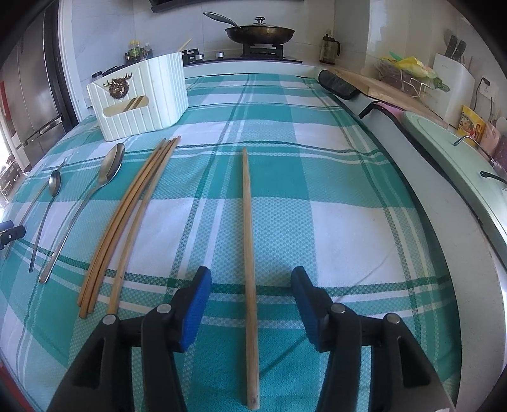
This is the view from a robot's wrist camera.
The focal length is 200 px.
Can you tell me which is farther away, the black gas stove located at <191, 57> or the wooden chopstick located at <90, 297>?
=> The black gas stove.
